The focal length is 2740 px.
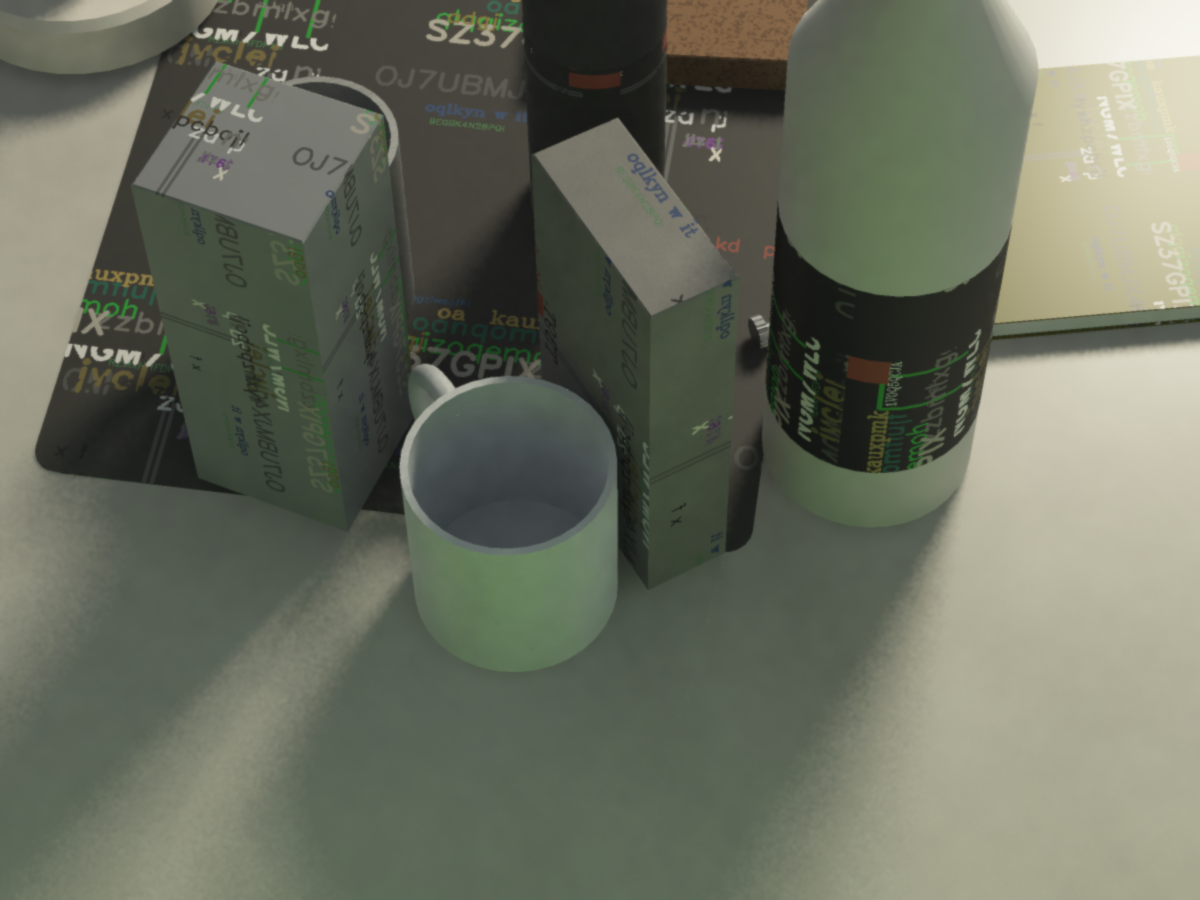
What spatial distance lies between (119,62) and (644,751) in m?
0.431

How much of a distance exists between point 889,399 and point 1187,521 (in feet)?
0.521

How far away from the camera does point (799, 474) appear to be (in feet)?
3.678

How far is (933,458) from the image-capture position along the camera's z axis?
1100 millimetres

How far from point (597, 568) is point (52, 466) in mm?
249

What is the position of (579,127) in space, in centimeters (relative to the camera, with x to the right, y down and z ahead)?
(-0.9, -13.5, 115.2)

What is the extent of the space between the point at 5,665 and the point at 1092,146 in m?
0.528

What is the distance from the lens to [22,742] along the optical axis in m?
1.079

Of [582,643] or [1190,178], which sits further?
[1190,178]

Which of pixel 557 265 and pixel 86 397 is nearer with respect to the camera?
pixel 557 265

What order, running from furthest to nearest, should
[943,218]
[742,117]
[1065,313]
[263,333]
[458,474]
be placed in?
1. [742,117]
2. [1065,313]
3. [458,474]
4. [263,333]
5. [943,218]

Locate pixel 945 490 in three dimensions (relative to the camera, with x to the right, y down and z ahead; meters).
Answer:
(0.142, 0.017, 1.130)

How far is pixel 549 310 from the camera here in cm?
107.2

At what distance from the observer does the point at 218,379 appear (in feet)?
3.531

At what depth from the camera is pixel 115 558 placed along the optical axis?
1.127m

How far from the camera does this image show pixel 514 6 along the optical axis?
4.267 ft

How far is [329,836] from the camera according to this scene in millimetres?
1054
